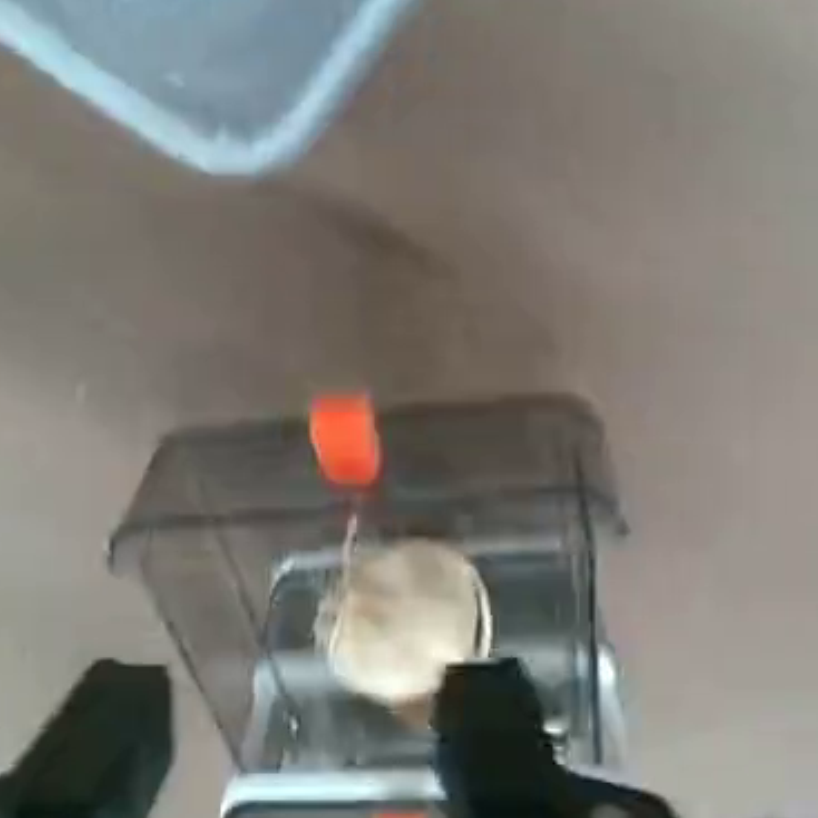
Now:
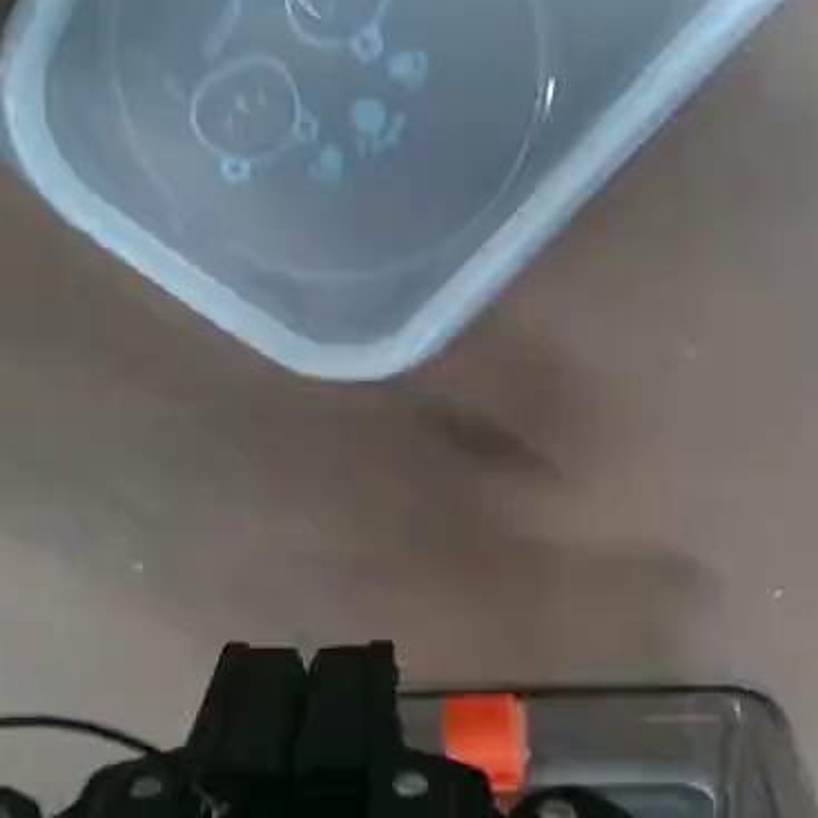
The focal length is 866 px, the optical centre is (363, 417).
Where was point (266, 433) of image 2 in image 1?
[179, 229]
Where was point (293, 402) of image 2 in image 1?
[198, 197]
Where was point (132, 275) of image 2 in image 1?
[53, 87]
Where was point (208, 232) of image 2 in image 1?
[112, 43]
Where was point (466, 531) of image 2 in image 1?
[355, 310]
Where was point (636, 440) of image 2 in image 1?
[484, 213]
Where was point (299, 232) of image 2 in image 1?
[186, 38]
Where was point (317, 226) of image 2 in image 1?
[200, 31]
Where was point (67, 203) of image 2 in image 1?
out of view
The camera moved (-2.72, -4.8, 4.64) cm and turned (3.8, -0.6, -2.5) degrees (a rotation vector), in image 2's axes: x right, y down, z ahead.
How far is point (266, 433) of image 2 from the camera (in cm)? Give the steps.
Same point in image 1: (179, 229)
Lens distortion: small
Corrected for the turn = (179, 229) rotated by (-3.8, 0.6, 2.5) degrees = (198, 281)
Disparity in y = 281 − 433 = -152 px
Pixels from centre = 281 − 417 = -136 px
Depth = (focal length × move down − pixels from centre × move ahead) ÷ disparity = (866 × (-4.8) − (-136) × 4.64) ÷ (-152) = (-4156.8 − (-631.04)) ÷ (-152) = -3525.76 ÷ (-152) = 23.2 cm
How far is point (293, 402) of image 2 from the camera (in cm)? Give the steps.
Same point in image 1: (198, 197)
Lens distortion: small
Corrected for the turn = (198, 197) rotated by (-3.8, 0.6, 2.5) degrees = (218, 251)
Disparity in y = 251 − 402 = -151 px
Pixels from centre = 251 − 417 = -166 px
Depth = (focal length × move down − pixels from centre × move ahead) ÷ disparity = (866 × (-4.8) − (-166) × 4.64) ÷ (-151) = (-4156.8 − (-770.24)) ÷ (-151) = -3386.56 ÷ (-151) = 22.4 cm
